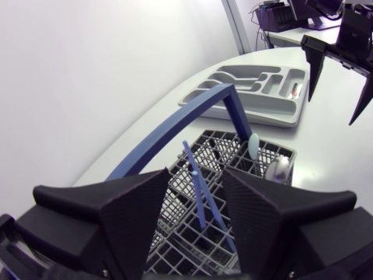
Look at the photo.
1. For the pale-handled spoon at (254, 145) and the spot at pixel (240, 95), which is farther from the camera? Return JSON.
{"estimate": "spot at pixel (240, 95)"}
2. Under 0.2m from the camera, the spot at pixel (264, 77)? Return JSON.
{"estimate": false}
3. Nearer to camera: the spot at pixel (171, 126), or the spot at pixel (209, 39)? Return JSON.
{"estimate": "spot at pixel (171, 126)"}
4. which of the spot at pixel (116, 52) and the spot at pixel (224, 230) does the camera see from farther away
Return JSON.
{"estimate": "spot at pixel (116, 52)"}
